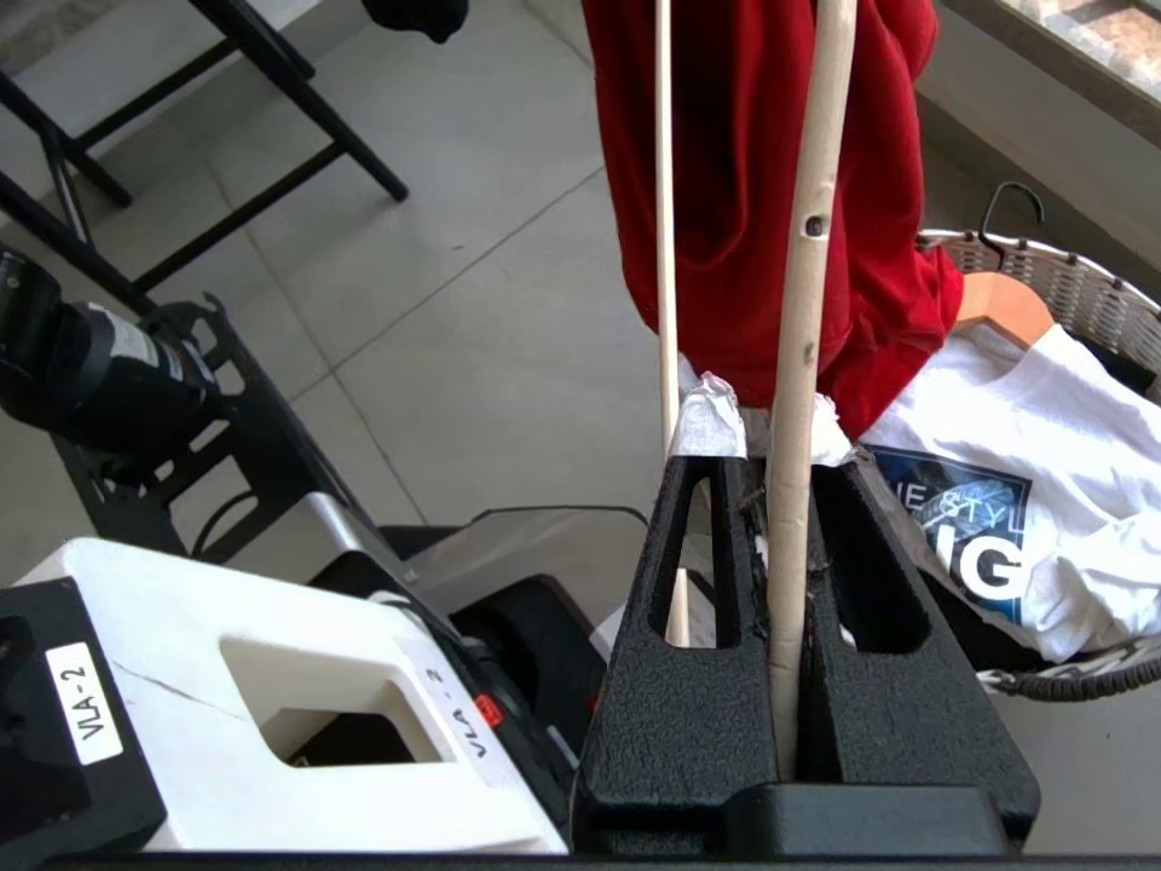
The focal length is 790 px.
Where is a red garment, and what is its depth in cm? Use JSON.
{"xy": [896, 298], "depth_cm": 48.9}
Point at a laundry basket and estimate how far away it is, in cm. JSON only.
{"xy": [1105, 312], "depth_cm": 61.6}
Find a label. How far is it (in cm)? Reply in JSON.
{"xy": [80, 691], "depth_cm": 22.9}
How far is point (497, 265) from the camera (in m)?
1.15
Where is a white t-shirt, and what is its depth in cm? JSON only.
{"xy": [1101, 506], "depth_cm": 52.4}
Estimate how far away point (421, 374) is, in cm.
111.5
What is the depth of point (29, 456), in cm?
119.7
